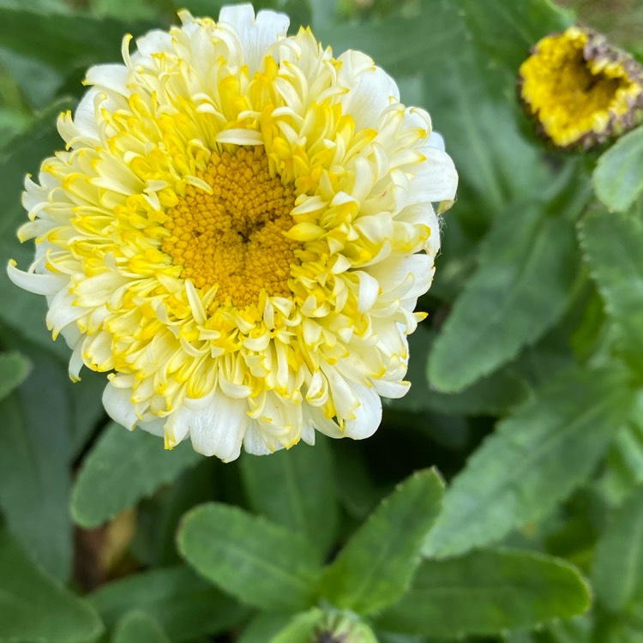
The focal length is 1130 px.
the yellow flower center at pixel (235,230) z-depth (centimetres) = 18.8
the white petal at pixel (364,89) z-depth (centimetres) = 17.0
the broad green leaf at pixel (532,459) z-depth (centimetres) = 22.9
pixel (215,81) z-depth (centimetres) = 17.5
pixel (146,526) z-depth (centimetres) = 28.4
